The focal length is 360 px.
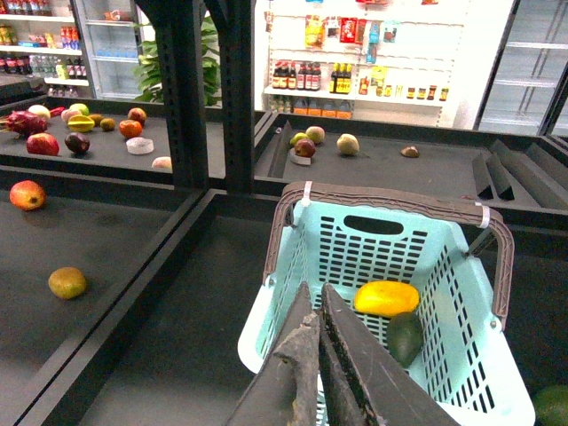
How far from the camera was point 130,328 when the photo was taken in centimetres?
59.9

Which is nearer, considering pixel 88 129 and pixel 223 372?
pixel 223 372

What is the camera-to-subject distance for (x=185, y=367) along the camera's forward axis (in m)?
0.569

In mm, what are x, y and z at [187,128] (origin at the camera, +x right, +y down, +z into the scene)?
(-246, -229, 905)

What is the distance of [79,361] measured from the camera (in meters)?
0.500

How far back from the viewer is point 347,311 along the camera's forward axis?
86mm

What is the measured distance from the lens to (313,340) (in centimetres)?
7.7

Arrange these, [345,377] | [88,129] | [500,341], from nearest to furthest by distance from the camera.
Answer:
[345,377] → [500,341] → [88,129]

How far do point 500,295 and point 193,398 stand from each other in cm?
44.3

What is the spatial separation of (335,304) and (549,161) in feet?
5.344

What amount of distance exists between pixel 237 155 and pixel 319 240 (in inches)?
14.40

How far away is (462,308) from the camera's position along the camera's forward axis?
0.476m

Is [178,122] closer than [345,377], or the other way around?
[345,377]

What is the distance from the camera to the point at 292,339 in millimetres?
74

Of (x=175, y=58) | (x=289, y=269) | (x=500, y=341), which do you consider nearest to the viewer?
(x=500, y=341)

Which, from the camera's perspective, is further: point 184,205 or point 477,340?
point 184,205

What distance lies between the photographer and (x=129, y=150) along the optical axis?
1.358 metres

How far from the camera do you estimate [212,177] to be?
103.1 cm

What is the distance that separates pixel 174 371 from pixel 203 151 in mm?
573

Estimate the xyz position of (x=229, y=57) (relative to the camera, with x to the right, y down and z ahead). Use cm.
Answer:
(-12.4, -36.6, 80.3)

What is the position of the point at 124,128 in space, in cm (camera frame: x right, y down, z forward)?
(-66.3, -37.4, 146.9)

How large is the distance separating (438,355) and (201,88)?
2.541 feet

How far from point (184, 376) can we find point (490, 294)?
45.8cm
